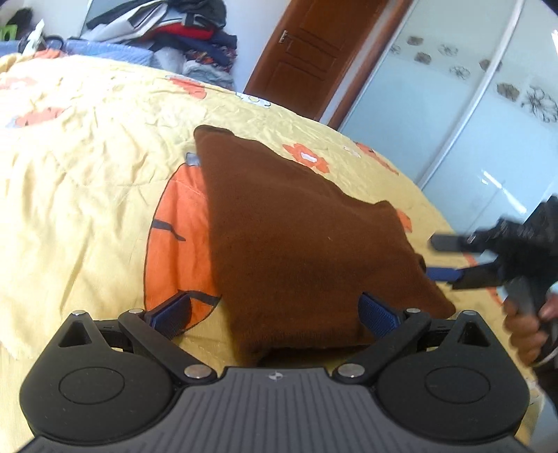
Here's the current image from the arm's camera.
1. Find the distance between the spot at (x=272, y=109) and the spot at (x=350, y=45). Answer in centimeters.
232.8 cm.
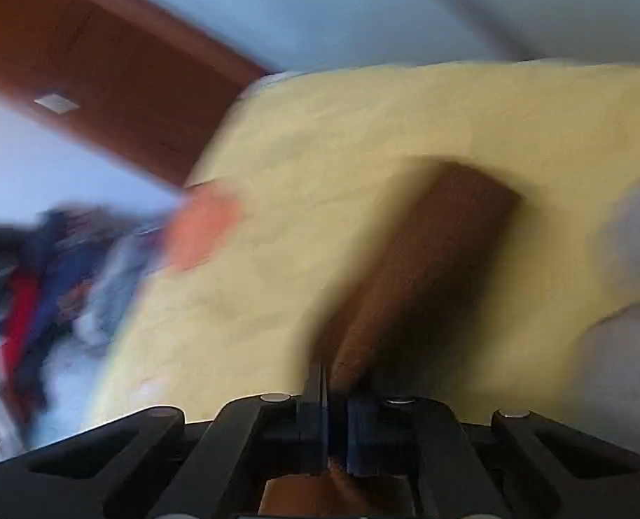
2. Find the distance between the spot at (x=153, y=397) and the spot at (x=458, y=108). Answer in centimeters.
32.5 cm.
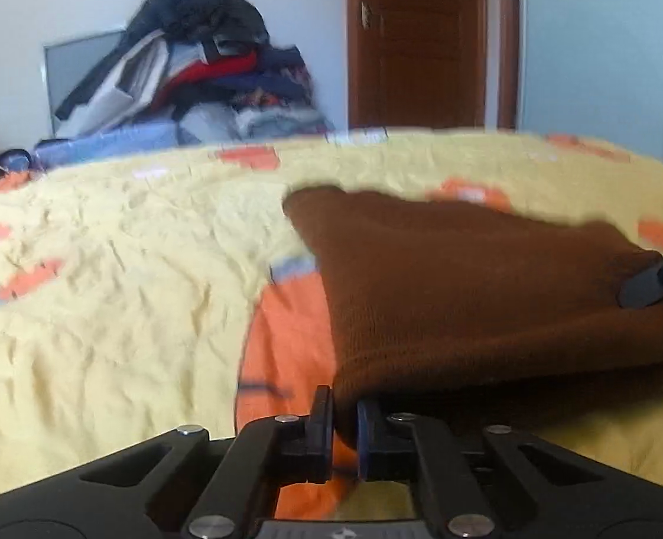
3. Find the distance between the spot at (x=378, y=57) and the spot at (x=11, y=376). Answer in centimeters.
251.9 cm.
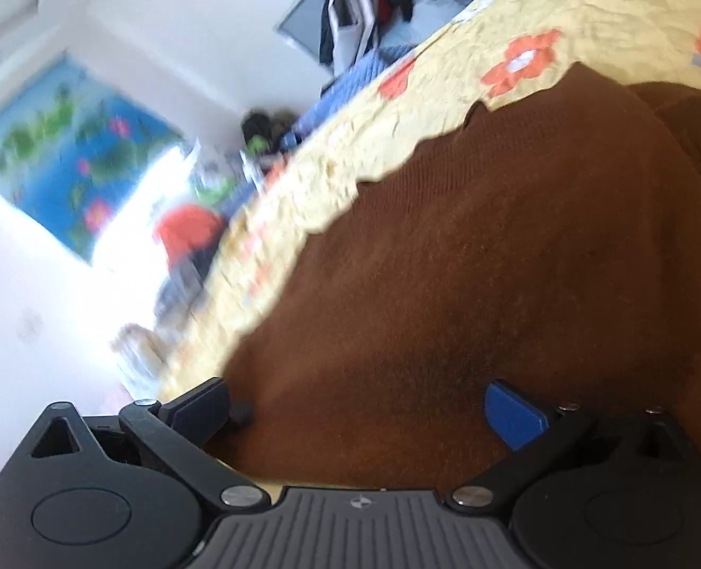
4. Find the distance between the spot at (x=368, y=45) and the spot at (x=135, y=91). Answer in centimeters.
191.2 cm.
